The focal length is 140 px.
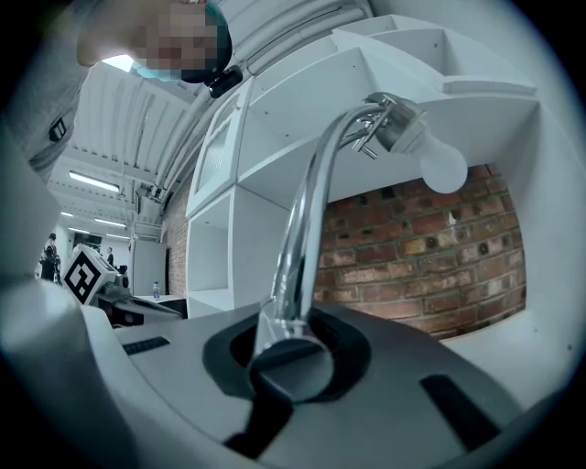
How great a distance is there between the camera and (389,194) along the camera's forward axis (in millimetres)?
369

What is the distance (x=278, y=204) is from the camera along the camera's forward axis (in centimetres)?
39.9

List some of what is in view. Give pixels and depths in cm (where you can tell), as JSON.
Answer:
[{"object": "bare bulb", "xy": [441, 162]}, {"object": "lamp", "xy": [308, 219], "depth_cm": 6.6}, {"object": "brick wall", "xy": [412, 262], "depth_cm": 30.8}]

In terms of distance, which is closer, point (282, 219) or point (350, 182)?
point (350, 182)

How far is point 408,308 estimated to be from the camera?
0.288m

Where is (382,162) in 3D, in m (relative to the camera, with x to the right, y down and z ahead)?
(0.180, -0.141, 0.234)

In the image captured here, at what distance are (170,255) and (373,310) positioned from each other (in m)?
2.487

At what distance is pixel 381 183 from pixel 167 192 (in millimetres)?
3157

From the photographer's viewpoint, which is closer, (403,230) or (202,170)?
(403,230)

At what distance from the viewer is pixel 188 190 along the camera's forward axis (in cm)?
160.3

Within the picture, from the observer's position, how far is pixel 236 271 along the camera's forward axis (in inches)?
9.34

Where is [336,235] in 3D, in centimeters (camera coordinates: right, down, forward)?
(14.3, 1.4, 44.5)

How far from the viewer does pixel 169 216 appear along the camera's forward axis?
216.0 cm

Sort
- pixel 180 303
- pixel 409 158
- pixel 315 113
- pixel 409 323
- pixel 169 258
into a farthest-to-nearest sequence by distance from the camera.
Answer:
pixel 169 258 > pixel 315 113 > pixel 180 303 > pixel 409 323 > pixel 409 158

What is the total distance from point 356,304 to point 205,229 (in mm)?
562

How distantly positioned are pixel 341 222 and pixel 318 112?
15.68 inches

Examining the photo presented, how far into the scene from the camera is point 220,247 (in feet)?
1.585

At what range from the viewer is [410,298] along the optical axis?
0.292 m
